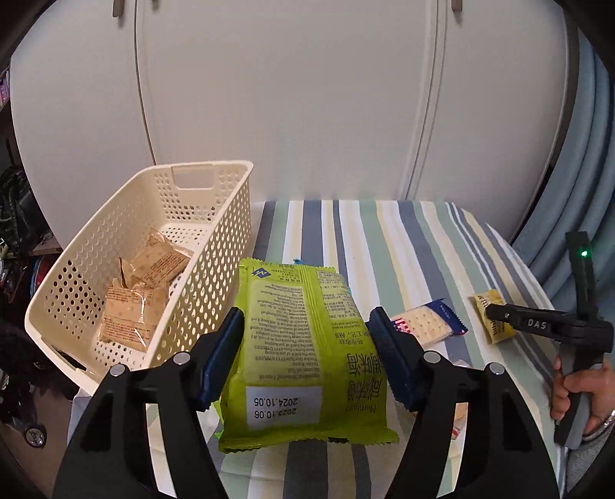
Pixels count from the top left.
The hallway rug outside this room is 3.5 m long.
### please estimate depth for the green snack bag located at (303, 357)
The camera sees the green snack bag located at (303, 357) at a depth of 89mm.

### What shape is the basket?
The basket is rectangular.

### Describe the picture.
A gripper holds a packaged item over a striped cloth beside a basket, while a hand at the right holds another gripping tool near a small packet.

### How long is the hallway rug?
The hallway rug is 3.5 m long.

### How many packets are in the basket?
There are two packets in the basket.

